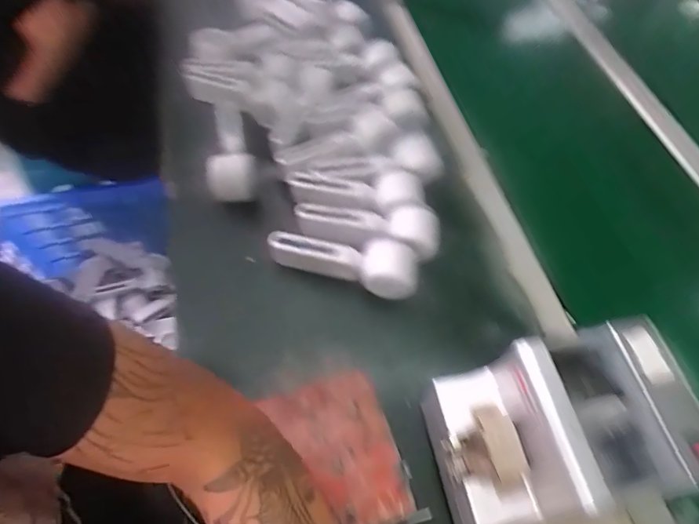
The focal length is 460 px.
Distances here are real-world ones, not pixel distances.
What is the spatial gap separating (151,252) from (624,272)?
4.030 ft

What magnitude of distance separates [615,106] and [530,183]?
23.9cm

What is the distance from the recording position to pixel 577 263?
1259 millimetres

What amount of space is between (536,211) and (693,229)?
0.380m

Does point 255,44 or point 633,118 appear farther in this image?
point 633,118

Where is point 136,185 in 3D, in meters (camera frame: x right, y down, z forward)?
(-0.459, -0.165, 0.993)

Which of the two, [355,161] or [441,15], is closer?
[355,161]

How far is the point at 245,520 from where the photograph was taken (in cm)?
30.0

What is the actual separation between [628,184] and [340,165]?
866mm

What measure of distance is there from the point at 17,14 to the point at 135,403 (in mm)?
676

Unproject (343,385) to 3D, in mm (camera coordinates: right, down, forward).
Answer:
(-6, 119, 444)

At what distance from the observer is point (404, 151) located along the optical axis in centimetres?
59.1

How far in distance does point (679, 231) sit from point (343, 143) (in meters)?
1.007

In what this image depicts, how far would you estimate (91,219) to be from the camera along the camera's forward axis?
1.033 meters

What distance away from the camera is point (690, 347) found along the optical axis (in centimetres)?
126.9

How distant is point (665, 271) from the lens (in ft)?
3.990

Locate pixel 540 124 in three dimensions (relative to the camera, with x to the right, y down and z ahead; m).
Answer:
(0.424, -0.307, 1.026)

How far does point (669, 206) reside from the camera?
1.129 metres

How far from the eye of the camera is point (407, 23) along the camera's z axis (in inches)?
27.63

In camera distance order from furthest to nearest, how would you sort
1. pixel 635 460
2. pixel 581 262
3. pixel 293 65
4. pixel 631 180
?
pixel 581 262 → pixel 631 180 → pixel 293 65 → pixel 635 460

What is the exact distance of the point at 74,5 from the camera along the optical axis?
2.039ft

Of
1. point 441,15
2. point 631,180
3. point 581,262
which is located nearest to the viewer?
point 441,15

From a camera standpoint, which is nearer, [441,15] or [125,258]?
[441,15]
